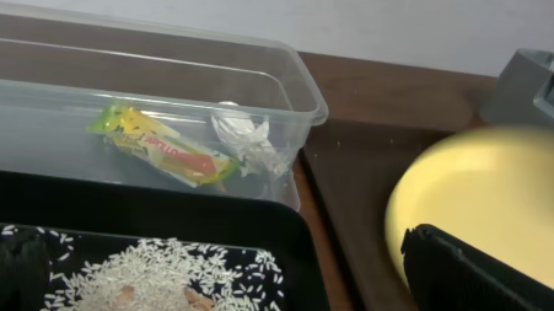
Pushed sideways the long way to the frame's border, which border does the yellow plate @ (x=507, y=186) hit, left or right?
left
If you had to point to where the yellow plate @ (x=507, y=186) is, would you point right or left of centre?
right
